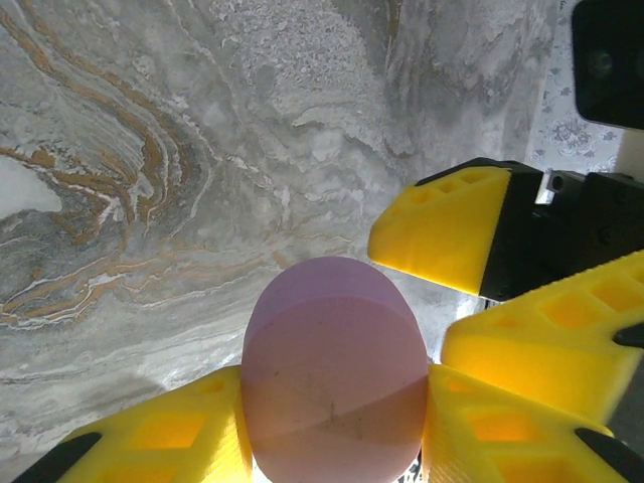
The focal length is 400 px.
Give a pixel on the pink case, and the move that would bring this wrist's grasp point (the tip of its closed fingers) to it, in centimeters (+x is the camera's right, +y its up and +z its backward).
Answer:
(332, 372), offset (0.0, 0.9, 1.6)

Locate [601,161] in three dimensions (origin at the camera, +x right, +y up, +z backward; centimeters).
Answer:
(38.4, 11.3, -54.7)

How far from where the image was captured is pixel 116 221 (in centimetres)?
12.7

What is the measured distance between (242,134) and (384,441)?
0.122m

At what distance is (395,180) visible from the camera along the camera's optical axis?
0.863ft

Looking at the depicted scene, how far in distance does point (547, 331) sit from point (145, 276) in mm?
126

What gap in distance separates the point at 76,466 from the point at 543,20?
549mm

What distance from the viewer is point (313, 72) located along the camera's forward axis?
180 mm

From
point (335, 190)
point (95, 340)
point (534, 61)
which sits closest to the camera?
point (95, 340)

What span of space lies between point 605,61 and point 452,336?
0.104 m

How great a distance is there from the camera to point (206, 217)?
15.4cm

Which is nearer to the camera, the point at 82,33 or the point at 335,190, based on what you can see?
the point at 82,33

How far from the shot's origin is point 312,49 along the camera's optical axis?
176mm

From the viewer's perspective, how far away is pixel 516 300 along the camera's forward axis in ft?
0.328

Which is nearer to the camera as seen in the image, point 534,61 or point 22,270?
point 22,270

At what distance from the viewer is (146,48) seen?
12.1 centimetres

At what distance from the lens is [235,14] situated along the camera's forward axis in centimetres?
14.3

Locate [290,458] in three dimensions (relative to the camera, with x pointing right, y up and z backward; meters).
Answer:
(-0.008, -0.045, -0.082)
